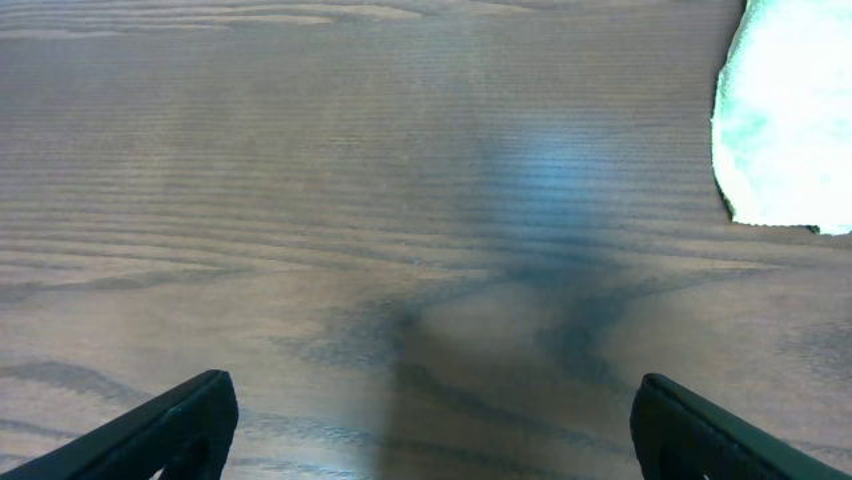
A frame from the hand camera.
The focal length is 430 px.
wrist view, fingers at the cloth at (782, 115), up or down? -> up
Which way is the cloth, left or right of the gripper jaws? -> right
What is the depth gap between the gripper fingertips and the cloth, along the approach direction only in centimeters? Number only. -> 15.3
